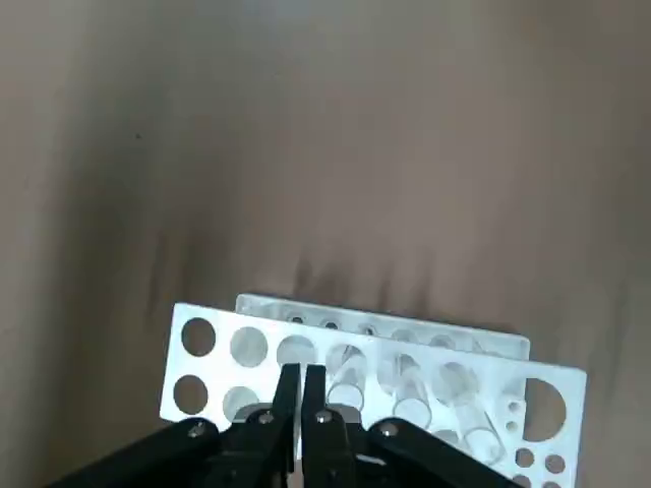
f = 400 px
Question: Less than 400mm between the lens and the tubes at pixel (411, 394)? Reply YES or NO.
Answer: YES

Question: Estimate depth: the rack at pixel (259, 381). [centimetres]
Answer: about 22.4cm

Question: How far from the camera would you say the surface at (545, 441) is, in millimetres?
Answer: about 190mm

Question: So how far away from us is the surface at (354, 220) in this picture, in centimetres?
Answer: about 31.0cm

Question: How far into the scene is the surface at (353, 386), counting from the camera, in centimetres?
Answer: about 20.6cm

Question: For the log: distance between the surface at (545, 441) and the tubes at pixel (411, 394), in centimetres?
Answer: about 6.7cm

